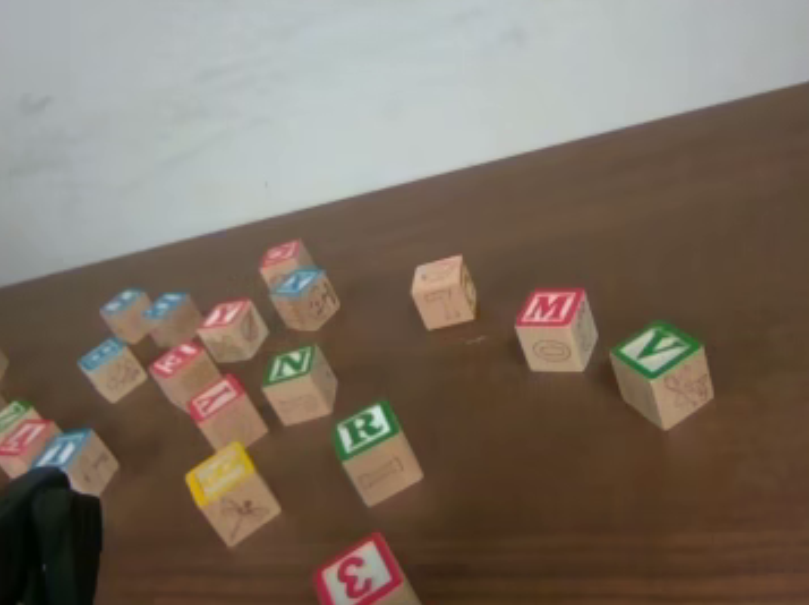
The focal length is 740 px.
How long is a straight line from the fingertips to the cube at [551, 325] (inches)?
~10.8 inches.

sideways offset the block at [662, 375] vs gripper
Report lengths in inches.
Right by 3.7 inches.

The block at [662, 375]: still ahead of the fingertips after they advance 3 inches in the direction they face? Write 1 for yes and 0 for no.
1

